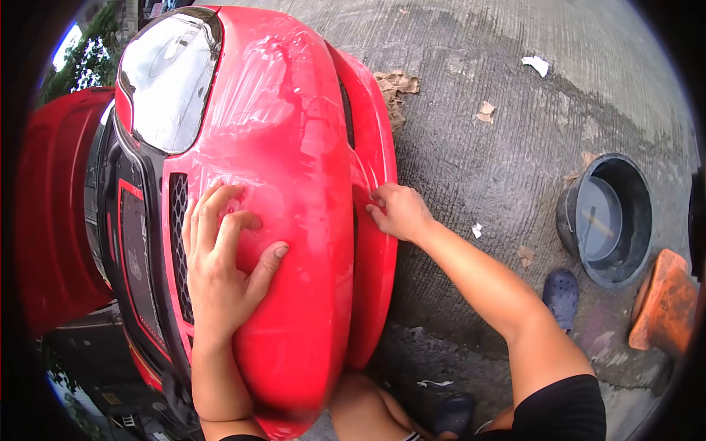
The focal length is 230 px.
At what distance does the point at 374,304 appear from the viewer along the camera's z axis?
0.50 metres

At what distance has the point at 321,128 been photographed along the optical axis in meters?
0.26

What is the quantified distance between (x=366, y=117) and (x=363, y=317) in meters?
0.46

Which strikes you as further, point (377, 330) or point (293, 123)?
point (377, 330)

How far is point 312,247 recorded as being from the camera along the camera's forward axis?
257 millimetres

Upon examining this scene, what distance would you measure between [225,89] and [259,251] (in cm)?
22.0

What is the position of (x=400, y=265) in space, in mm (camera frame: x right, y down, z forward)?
(125, 129, 702)

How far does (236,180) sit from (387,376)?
74.2cm

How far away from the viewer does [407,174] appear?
26.59 inches

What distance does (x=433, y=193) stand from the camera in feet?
2.09

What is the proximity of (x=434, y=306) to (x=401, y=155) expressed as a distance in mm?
487

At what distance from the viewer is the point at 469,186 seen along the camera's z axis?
1.928 feet

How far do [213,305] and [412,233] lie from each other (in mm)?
316

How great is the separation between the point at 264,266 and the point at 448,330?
25.01 inches

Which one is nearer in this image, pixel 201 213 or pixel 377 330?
pixel 201 213

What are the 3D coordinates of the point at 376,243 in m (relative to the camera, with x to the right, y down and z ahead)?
(0.034, 0.041, 0.487)

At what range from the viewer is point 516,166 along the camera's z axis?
1.677 ft

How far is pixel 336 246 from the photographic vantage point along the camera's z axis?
0.912ft

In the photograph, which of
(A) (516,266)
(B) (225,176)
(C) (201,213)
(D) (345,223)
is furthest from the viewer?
(A) (516,266)

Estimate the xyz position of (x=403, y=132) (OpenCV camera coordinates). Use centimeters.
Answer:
(13.4, -29.3, 67.0)

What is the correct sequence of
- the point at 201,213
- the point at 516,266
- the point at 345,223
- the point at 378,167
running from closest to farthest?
the point at 201,213 → the point at 345,223 → the point at 378,167 → the point at 516,266

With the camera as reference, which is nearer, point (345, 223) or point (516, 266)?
point (345, 223)

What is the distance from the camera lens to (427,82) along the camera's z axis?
0.61m
